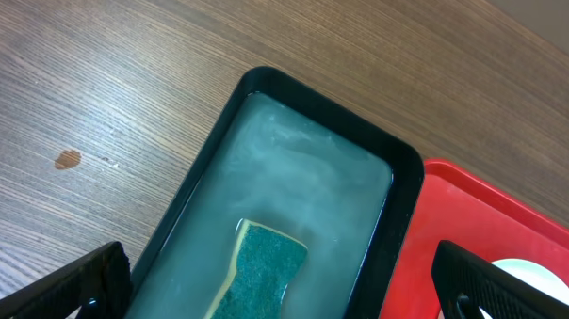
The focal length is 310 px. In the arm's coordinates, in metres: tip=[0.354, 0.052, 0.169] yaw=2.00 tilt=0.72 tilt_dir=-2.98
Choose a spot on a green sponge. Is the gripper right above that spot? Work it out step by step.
Green sponge: at (262, 273)
Where the gripper would land: (232, 235)
Gap right in the image ~ 0.022 m
Gap up in the image ~ -0.028 m
Image right, in the arm's axes = (cos(yaw), sin(yaw)) = (cos(2.00), sin(2.00)) = (-0.416, 0.909)
Image up, in the arm's axes = (-sin(yaw), cos(yaw)) = (-0.909, -0.416)
Move = gap right * image right + gap up * image up = 0.022 * (-0.416, 0.909) + (-0.028) * (-0.909, -0.416) = (0.016, 0.032) m
New position = tip + move = (0.354, 0.052) + (0.016, 0.032) = (0.370, 0.084) m
Distance to move = sqrt(0.016**2 + 0.032**2) = 0.036 m
Lined up (within 0.02 m)? 0.036 >= 0.02, so no
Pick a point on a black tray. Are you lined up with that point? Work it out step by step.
Black tray: at (290, 88)
Where the gripper would land: (232, 235)
Gap right in the image ~ 0.044 m
Gap up in the image ~ 0.128 m
Image right, in the arm's axes = (cos(yaw), sin(yaw)) = (cos(2.00), sin(2.00)) = (-0.416, 0.909)
Image up, in the arm's axes = (-sin(yaw), cos(yaw)) = (-0.909, -0.416)
Move = gap right * image right + gap up * image up = 0.044 * (-0.416, 0.909) + 0.128 * (-0.909, -0.416) = (-0.135, -0.013) m
New position = tip + move = (0.354, 0.052) + (-0.135, -0.013) = (0.219, 0.039) m
Distance to move = sqrt((-0.135)**2 + (-0.013)**2) = 0.136 m
Lined up (within 0.02 m)? 0.136 >= 0.02, so no
